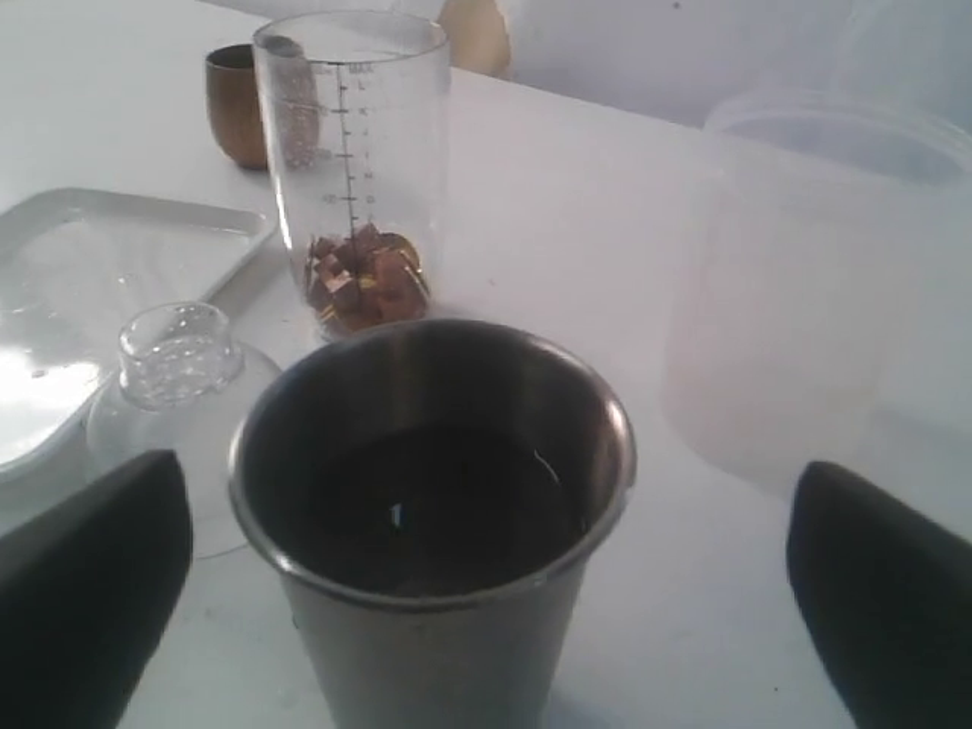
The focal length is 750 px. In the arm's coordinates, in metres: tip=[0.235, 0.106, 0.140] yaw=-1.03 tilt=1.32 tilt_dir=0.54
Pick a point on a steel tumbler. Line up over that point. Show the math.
Steel tumbler: pixel (433, 638)
Spot straight below the gripper: below the picture
Error right in the picture ≈ -0.011 m
Error up in the picture ≈ 0.008 m
Picture right, in the arm's axes = (cos(yaw), sin(yaw)) = (cos(-1.03), sin(-1.03)) = (0.515, -0.857)
Picture up, in the arm's axes = (-sin(yaw), cos(yaw)) = (0.857, 0.515)
Move = error right * picture right + error up * picture up = -0.011 * (0.515, -0.857) + 0.008 * (0.857, 0.515) = (0.001, 0.014) m
New position = tip + move = (0.235, 0.106) + (0.001, 0.014) = (0.236, 0.120) m
Length of the move = sqrt(0.001^2 + 0.014^2) = 0.014 m
Lined up before the move (within 0.02 m)? 0.014 < 0.02, so yes
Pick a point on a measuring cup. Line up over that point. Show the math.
Measuring cup: pixel (353, 167)
Spot straight below the gripper: below the picture
Error right in the picture ≈ -0.058 m
Error up in the picture ≈ 0.238 m
Picture right, in the arm's axes = (cos(yaw), sin(yaw)) = (cos(-1.03), sin(-1.03)) = (0.515, -0.857)
Picture up, in the arm's axes = (-sin(yaw), cos(yaw)) = (0.857, 0.515)
Move = error right * picture right + error up * picture up = -0.058 * (0.515, -0.857) + 0.238 * (0.857, 0.515) = (0.174, 0.172) m
New position = tip + move = (0.235, 0.106) + (0.174, 0.172) = (0.409, 0.278) m
Length of the move = sqrt(0.174^2 + 0.172^2) = 0.245 m
Lined up before the move (within 0.02 m)? 0.245 >= 0.02, so no
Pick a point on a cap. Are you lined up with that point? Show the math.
Cap: pixel (179, 356)
Spot straight below the gripper: below the picture
Error right in the picture ≈ -0.119 m
Error up in the picture ≈ 0.160 m
Picture right, in the arm's axes = (cos(yaw), sin(yaw)) = (cos(-1.03), sin(-1.03)) = (0.515, -0.857)
Picture up, in the arm's axes = (-sin(yaw), cos(yaw)) = (0.857, 0.515)
Move = error right * picture right + error up * picture up = -0.119 * (0.515, -0.857) + 0.160 * (0.857, 0.515) = (0.076, 0.184) m
New position = tip + move = (0.235, 0.106) + (0.076, 0.184) = (0.311, 0.290) m
Length of the move = sqrt(0.076^2 + 0.184^2) = 0.199 m
Lined up (within 0.02 m)? 0.199 >= 0.02, so no
